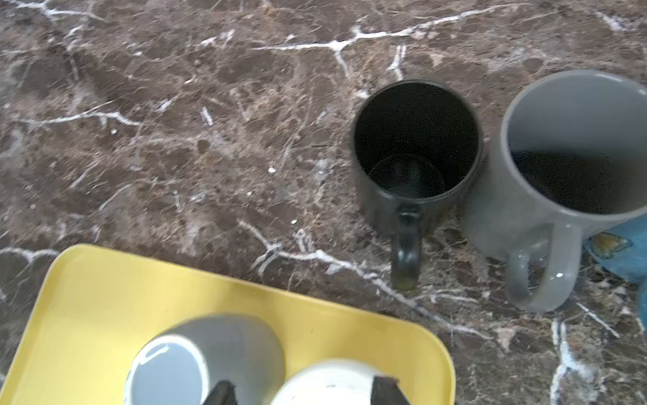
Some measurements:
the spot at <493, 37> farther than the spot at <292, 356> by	7.2 centimetres.
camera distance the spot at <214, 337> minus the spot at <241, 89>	-17.2 centimetres.
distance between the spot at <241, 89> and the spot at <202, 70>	6.1 centimetres.
